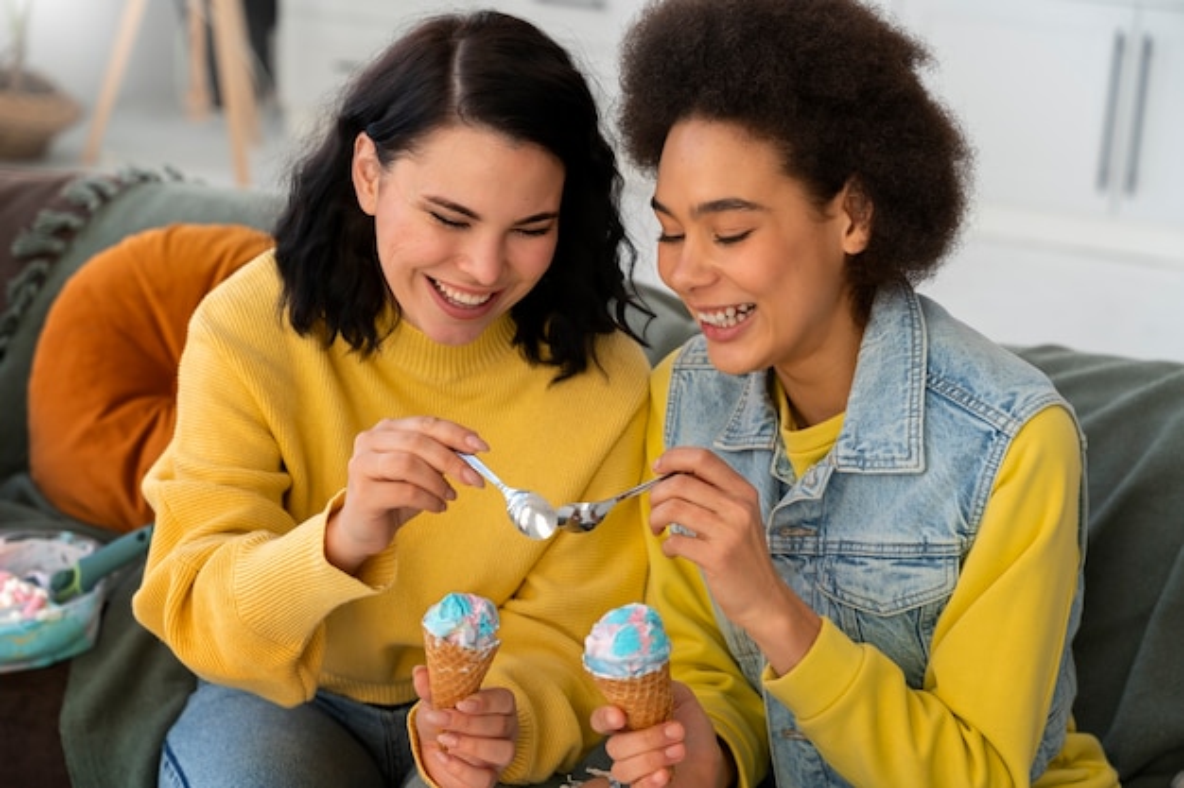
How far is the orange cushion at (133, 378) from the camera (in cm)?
227.6
